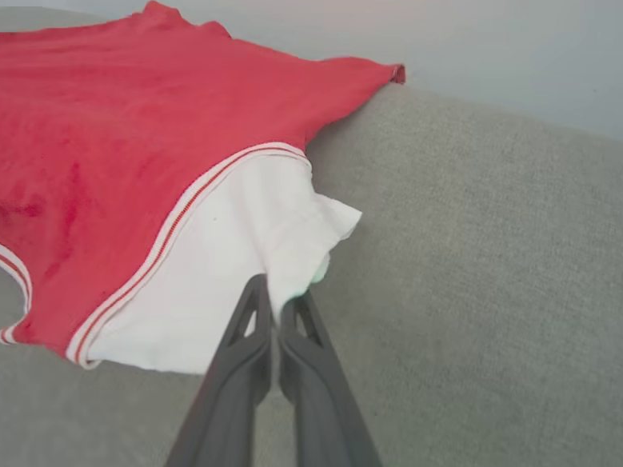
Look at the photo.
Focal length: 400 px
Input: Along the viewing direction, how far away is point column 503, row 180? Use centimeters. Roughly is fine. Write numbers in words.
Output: twenty-nine centimetres
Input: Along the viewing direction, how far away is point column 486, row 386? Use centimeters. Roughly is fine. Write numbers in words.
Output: twenty-two centimetres
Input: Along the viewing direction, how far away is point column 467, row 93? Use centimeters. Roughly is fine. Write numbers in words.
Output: forty-nine centimetres
